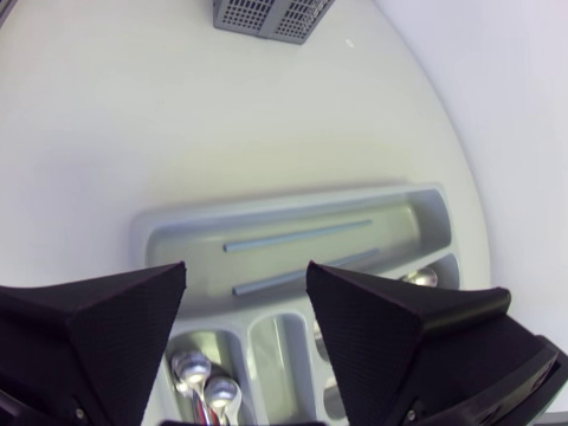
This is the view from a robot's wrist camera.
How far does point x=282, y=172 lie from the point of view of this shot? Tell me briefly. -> Around 27.9 cm.
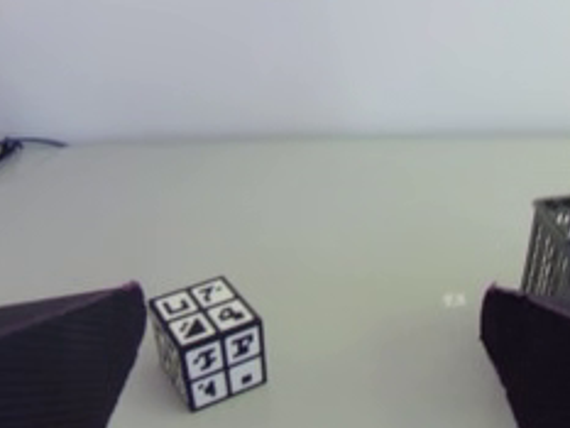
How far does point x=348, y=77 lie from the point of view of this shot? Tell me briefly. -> Around 76.6 cm.
